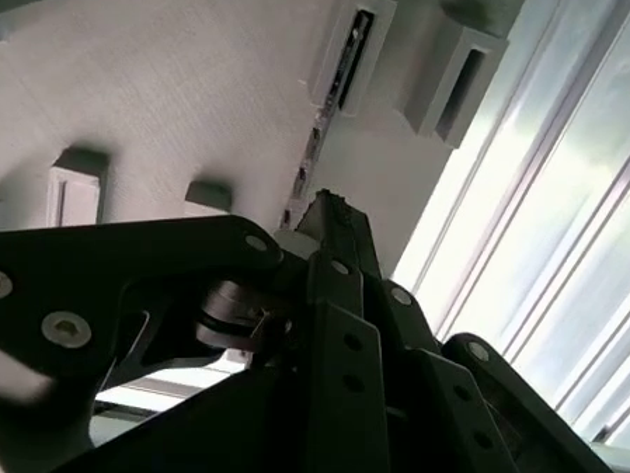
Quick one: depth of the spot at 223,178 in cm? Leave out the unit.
21
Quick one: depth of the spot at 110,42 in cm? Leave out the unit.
18
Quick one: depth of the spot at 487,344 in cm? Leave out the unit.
13
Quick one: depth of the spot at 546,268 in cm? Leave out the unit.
25
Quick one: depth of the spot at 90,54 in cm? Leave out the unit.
19
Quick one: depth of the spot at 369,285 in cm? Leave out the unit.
13
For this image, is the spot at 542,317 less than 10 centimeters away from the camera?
nope
